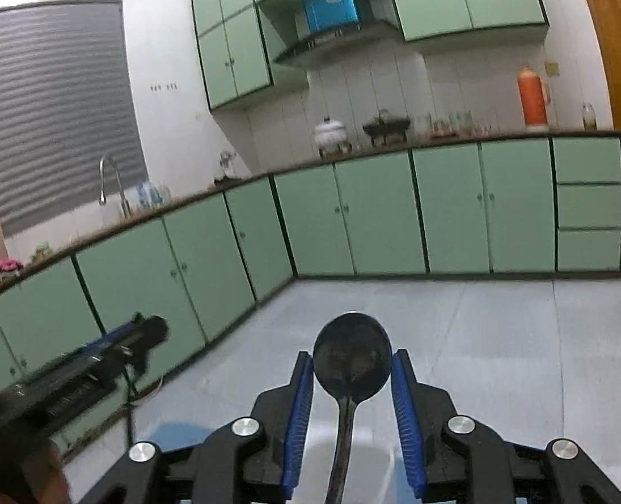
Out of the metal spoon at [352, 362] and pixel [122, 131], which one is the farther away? Pixel [122, 131].
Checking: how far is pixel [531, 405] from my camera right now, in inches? 34.0in.
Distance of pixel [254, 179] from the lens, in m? 2.144m.
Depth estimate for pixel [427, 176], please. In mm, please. 1723mm.
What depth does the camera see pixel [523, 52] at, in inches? 62.7in.
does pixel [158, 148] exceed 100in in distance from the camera No.
